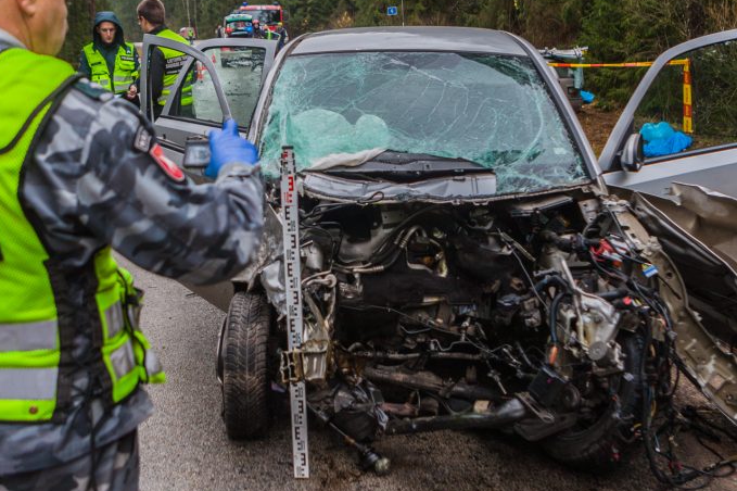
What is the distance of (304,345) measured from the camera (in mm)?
3006

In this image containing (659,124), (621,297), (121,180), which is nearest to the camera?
(121,180)

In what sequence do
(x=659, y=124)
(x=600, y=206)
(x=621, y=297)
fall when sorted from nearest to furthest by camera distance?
(x=621, y=297) < (x=600, y=206) < (x=659, y=124)

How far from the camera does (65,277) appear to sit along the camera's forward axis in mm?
1373

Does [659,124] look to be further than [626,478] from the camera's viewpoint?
Yes

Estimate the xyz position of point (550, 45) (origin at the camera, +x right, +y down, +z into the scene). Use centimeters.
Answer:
(469, -516, 1891)

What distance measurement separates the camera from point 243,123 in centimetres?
621

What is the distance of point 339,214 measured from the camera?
12.0 ft

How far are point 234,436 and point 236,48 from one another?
118 inches

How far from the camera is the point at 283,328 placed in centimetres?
341

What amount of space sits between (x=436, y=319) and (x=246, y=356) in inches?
34.9

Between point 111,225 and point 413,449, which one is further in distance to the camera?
point 413,449

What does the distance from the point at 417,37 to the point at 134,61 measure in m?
4.05

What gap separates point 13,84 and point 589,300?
2.31m

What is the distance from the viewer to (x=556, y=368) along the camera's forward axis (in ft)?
9.71

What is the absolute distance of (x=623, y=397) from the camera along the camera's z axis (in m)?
2.96

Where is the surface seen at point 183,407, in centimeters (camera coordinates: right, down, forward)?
(-99, 87, 393)

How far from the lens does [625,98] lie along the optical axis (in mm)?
13861

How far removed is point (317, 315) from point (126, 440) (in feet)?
5.10

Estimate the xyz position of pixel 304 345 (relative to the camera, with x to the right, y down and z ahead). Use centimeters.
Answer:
(-26, 41, 301)

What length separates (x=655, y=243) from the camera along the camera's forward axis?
10.7 ft

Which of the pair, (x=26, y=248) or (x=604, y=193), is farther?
(x=604, y=193)

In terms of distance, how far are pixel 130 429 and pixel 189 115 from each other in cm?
476
